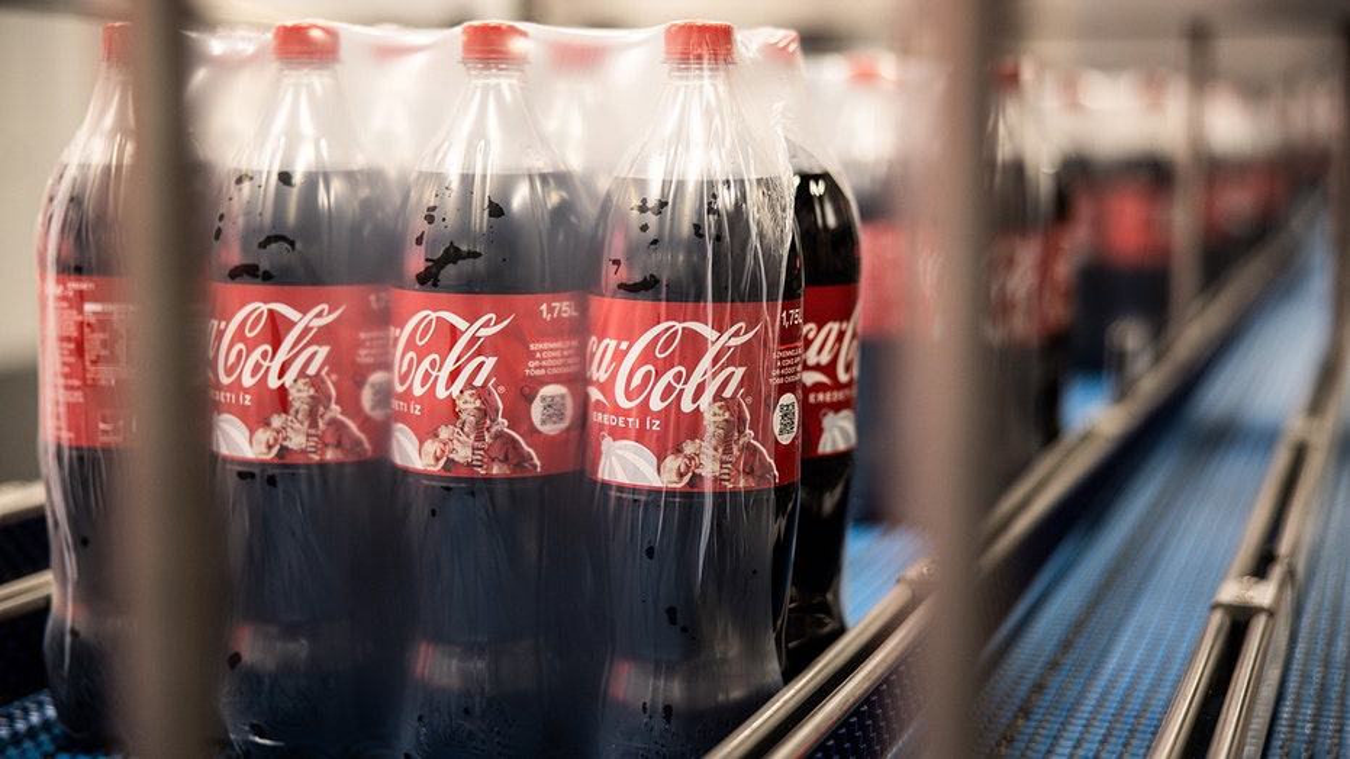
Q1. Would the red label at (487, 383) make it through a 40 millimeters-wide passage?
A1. No

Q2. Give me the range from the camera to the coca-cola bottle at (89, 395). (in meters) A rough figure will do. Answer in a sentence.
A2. The camera is separated from the coca-cola bottle at (89, 395) by 1.06 meters.

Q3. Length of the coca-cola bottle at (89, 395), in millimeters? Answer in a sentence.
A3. Measured along its longest side, the coca-cola bottle at (89, 395) is about 356 millimeters.

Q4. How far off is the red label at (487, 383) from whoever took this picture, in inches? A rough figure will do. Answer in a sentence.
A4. Looking through the camera, the red label at (487, 383) is about 39 inches away.

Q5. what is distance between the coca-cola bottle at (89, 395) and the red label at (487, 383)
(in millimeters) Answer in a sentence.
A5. The red label at (487, 383) lies at a distance from the coca-cola bottle at (89, 395) of about 215 millimeters.

